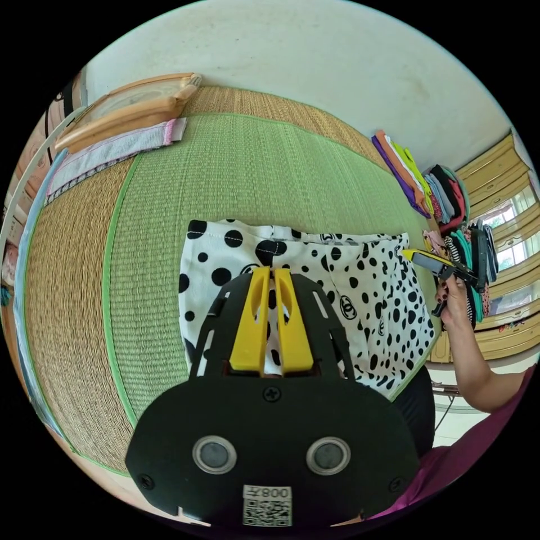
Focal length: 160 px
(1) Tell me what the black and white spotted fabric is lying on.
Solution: The spotted fabric is lying on a green woven mat.
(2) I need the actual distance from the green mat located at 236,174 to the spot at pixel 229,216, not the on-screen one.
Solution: 12.3 cm.
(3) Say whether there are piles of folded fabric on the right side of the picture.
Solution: Yes, there are piles of folded fabric on the right.
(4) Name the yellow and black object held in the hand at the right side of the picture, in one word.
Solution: Gripper
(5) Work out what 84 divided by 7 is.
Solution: 12
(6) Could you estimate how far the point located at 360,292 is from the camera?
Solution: 34.7 cm.
